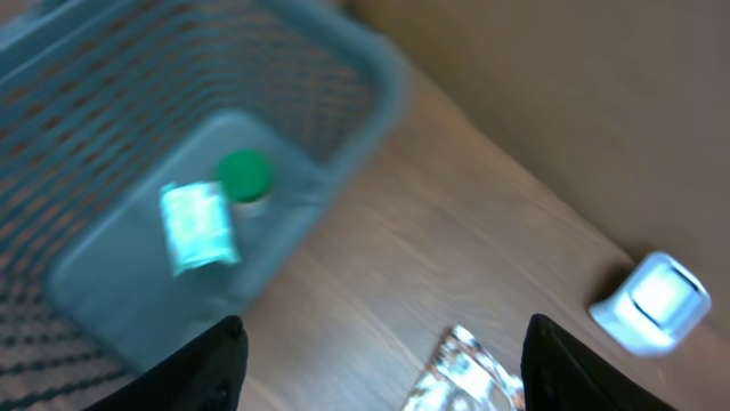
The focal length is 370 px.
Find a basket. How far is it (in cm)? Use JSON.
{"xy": [153, 85], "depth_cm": 43.9}
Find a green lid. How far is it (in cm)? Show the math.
Position in the image: (244, 166)
Edge pixels: (218, 176), (273, 176)
Size in the image = 273 - 218 = 55 px
Actual size ≈ 6.6 cm
Depth = focal length × actual size / size in the image = 370 × 6.6 / 55 = 44.4 cm
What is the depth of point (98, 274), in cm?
47.0
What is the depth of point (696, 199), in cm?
50.4
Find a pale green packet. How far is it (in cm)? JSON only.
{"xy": [196, 218], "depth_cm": 48.9}
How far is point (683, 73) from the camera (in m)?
0.42
